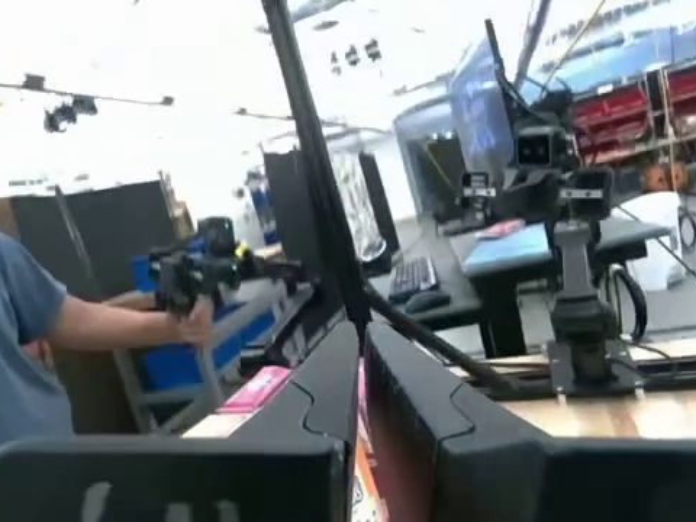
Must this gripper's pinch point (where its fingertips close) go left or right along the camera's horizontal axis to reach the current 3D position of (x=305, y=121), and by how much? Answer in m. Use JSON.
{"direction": "left", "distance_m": 0.079}

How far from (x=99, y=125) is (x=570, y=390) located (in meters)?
4.165

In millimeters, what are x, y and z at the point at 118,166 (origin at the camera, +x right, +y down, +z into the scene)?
(-2006, -829, 3961)

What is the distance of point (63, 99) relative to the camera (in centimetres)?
368.5

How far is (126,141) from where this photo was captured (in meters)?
3.990

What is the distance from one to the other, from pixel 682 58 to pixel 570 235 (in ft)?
14.825

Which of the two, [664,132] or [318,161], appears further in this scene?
[664,132]

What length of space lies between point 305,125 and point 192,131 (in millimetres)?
3905

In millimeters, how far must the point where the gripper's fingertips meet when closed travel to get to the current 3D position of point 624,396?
786

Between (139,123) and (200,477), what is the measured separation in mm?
4579

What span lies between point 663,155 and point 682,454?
5.136m

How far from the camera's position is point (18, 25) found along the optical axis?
3.248 metres

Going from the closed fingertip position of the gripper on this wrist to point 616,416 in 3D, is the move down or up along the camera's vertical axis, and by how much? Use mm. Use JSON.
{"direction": "down", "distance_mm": 206}

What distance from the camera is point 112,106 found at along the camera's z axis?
153.11 inches

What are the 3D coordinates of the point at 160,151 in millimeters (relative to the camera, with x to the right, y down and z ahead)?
(-1713, -998, 4170)

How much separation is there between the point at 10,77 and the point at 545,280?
4.045m

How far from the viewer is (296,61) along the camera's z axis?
808mm

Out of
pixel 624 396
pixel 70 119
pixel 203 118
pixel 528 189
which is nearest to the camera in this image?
pixel 528 189

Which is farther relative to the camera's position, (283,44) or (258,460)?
(283,44)

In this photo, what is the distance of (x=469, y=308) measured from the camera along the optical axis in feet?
4.028

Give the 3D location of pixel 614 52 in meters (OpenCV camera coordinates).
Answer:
(2.251, -1.769, 4.141)

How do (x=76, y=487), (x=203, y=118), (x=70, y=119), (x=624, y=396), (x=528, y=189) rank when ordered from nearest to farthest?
(x=76, y=487) < (x=528, y=189) < (x=624, y=396) < (x=70, y=119) < (x=203, y=118)

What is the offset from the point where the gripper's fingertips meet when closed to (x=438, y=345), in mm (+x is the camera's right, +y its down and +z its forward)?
(158, 133, 750)

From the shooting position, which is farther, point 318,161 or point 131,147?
point 131,147

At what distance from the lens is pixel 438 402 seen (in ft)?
0.228

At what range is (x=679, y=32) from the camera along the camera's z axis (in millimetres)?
4043

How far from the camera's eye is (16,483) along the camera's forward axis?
3.2 centimetres
